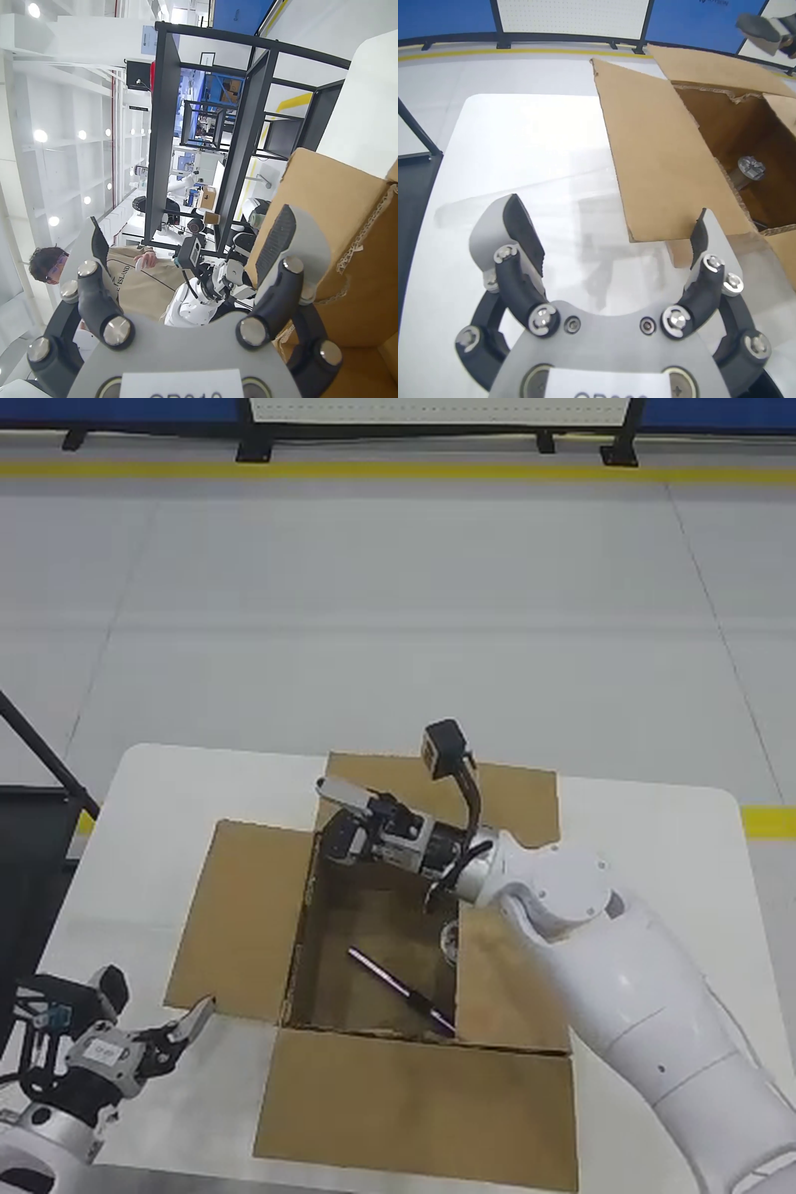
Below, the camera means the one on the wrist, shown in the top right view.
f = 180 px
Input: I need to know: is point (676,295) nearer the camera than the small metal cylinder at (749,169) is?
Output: yes
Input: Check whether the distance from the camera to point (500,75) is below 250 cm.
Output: yes
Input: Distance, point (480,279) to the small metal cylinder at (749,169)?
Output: Around 0.477 m, point to point.
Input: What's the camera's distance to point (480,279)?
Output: 0.243 m or so.
